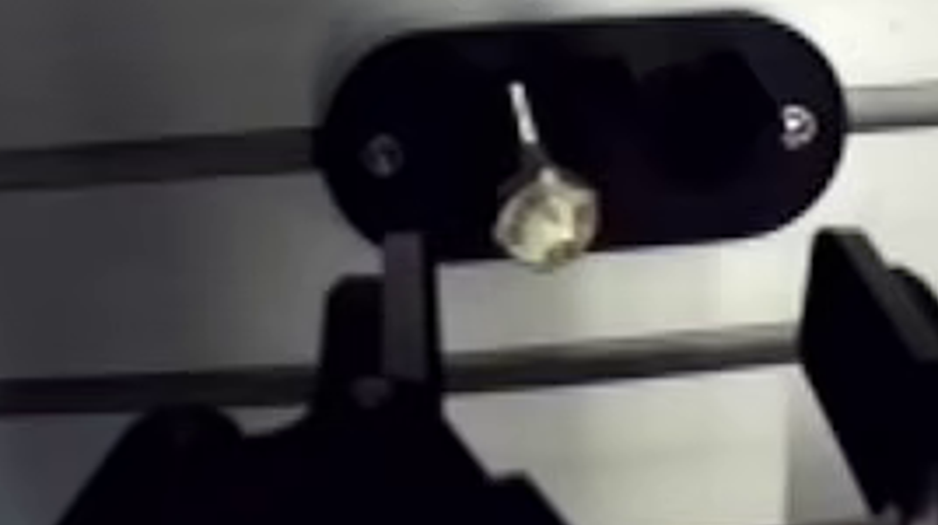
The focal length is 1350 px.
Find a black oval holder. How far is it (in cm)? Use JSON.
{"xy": [666, 134], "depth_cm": 25.3}
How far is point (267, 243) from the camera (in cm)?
27.2
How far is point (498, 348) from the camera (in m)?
0.28
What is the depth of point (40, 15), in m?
0.26
